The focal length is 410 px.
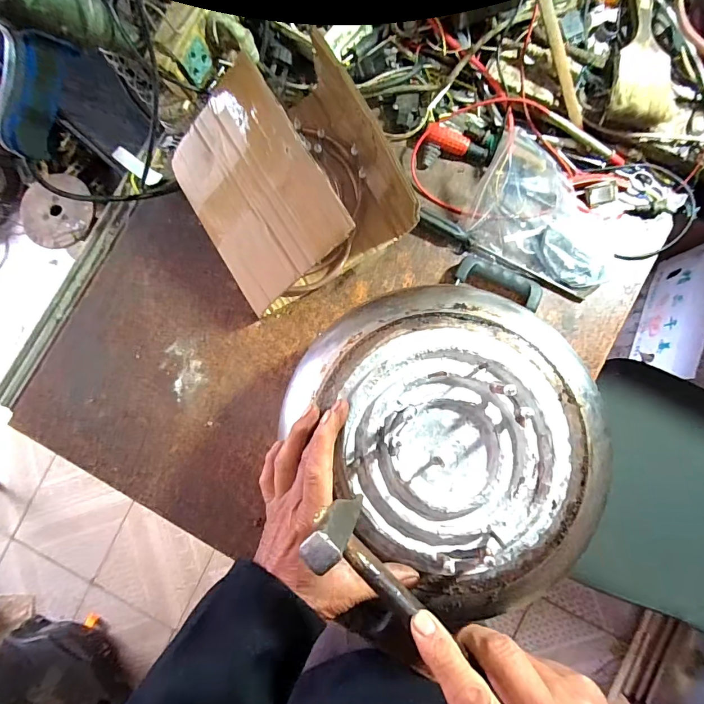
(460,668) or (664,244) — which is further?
(664,244)

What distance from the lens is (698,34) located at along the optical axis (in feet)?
1.509

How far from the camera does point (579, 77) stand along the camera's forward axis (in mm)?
482

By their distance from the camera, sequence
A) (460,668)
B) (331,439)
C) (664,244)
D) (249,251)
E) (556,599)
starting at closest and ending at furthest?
(460,668) < (331,439) < (249,251) < (664,244) < (556,599)

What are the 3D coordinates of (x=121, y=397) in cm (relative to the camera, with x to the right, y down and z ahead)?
(-28.4, 5.6, 51.0)

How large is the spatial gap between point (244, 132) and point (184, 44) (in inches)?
3.82

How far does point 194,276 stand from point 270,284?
0.126 m

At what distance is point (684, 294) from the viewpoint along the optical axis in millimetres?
1129

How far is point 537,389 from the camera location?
1.124ft

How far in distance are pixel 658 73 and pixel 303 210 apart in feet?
1.431

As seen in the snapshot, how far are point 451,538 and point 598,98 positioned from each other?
513mm

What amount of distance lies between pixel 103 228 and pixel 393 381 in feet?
1.480

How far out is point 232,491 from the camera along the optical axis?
0.493 meters

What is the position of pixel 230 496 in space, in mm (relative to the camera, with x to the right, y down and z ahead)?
(-144, 171, 492)

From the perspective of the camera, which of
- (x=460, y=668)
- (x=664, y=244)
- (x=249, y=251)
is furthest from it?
(x=664, y=244)

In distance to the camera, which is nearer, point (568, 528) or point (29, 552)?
point (568, 528)

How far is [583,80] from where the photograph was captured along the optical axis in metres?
0.485

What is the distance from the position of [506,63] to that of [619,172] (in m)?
0.191

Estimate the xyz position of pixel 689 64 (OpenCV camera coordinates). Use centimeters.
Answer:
(39.1, -33.3, 48.1)

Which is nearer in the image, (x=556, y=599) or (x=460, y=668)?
(x=460, y=668)

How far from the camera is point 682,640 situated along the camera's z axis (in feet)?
3.609

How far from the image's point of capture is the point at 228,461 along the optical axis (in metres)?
0.497

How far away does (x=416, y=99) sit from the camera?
1.701 feet
